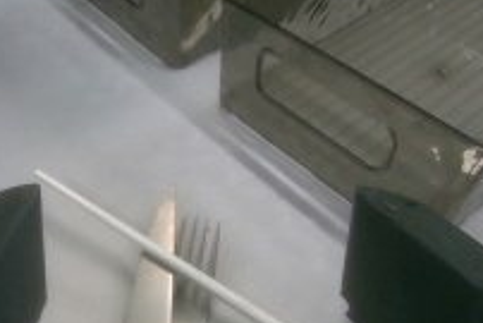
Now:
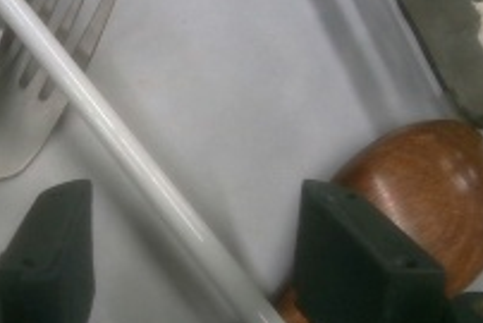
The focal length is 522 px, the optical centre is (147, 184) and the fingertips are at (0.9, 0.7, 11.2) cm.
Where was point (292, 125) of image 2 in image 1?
[325, 280]
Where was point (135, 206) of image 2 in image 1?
out of view
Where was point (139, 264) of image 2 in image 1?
out of view
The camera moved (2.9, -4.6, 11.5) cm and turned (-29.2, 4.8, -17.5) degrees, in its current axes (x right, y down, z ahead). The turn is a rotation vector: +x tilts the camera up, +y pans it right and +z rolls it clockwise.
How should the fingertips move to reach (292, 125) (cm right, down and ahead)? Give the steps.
Match in image 1: (325, 280)
Lens distortion: small
With the camera's turn undone = (325, 280) rotated by (29.2, -4.8, 17.5) degrees = (284, 55)
Disparity in y = 55 - 125 = -70 px
Pixels from centre = 55 - 184 = -129 px
Depth = (focal length * move down - pixels from centre * move ahead) / disparity = (522 * (-4.6) - (-129) * 11.5) / (-70) = (-2401.2 - (-1483.5)) / (-70) = -917.7 / (-70) = 13.1 cm
Right of the camera = (x - centre x) * depth / focal length = (292 - 147) * 13.1 / 522 = 3.6 cm
Down from the camera = (y - centre y) * depth / focal length = (125 - 184) * 13.1 / 522 = -1.5 cm
From the fingertips = (right, down, depth) - fingertips = (3.6, -1.5, 13.1) - (0.9, 0.7, 11.2) = (2.7, -2.2, 1.9) cm
Between the fingers? no
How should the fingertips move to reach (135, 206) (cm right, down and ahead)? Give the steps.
Match in image 1: out of view, so can't triangulate
Depth ~ 12.6 cm
Right of the camera = (x - centre x) * depth / focal length = (135 - 147) * 12.6 / 522 = -0.3 cm
Down from the camera = (y - centre y) * depth / focal length = (206 - 184) * 12.6 / 522 = 0.5 cm
From the fingertips = (right, down, depth) - fingertips = (-0.3, 0.5, 12.6) - (0.9, 0.7, 11.2) = (-1.2, -0.2, 1.4) cm
Between the fingers? maybe
